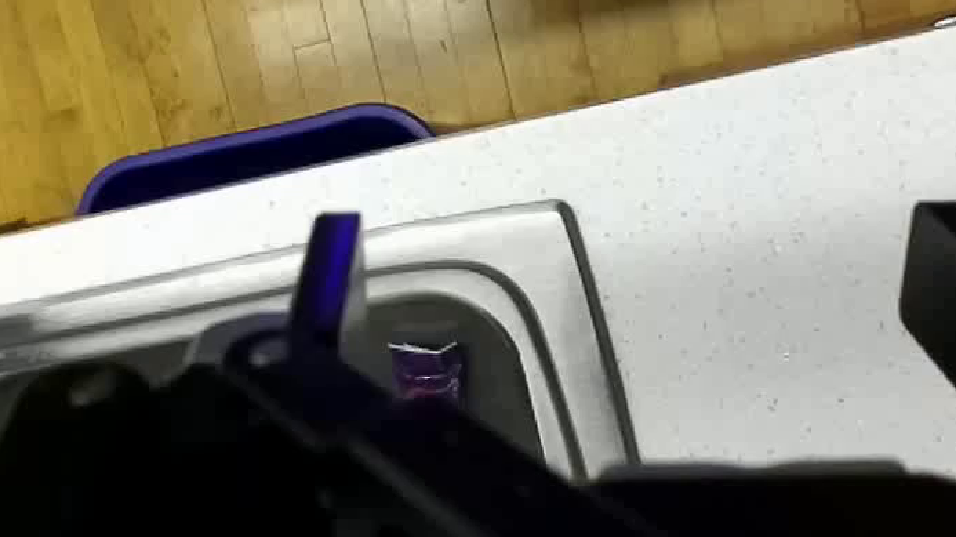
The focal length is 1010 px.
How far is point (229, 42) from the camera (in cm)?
147.6
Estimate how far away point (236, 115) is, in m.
1.49
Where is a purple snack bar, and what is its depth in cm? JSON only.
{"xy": [426, 366], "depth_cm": 66.5}
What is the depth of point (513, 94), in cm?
140.2
